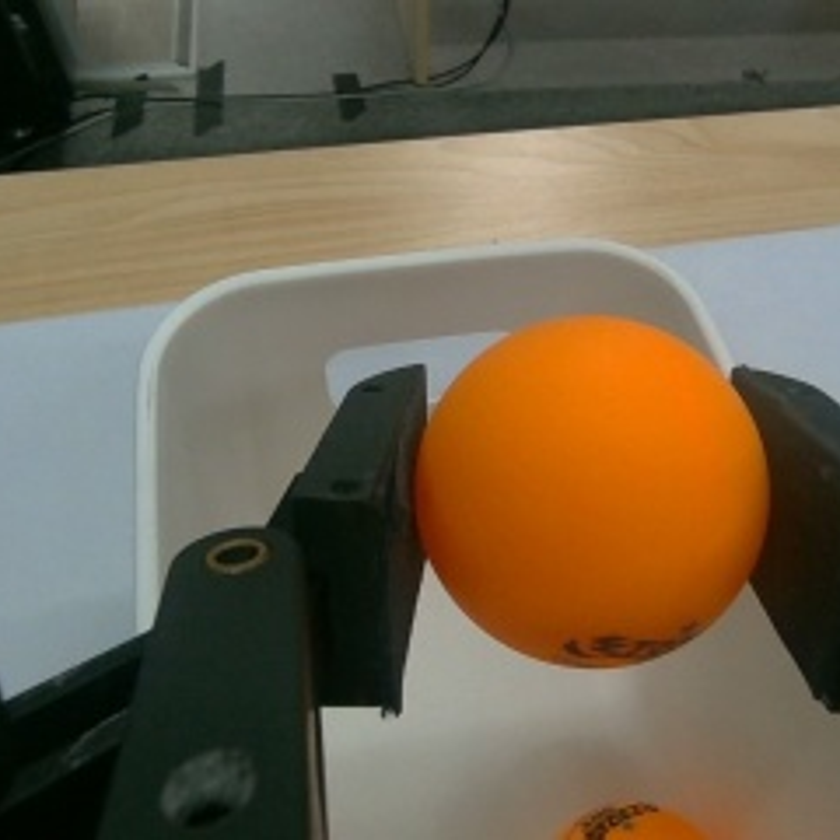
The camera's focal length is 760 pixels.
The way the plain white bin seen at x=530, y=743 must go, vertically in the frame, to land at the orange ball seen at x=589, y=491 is up.
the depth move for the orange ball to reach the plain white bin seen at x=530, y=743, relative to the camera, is farther
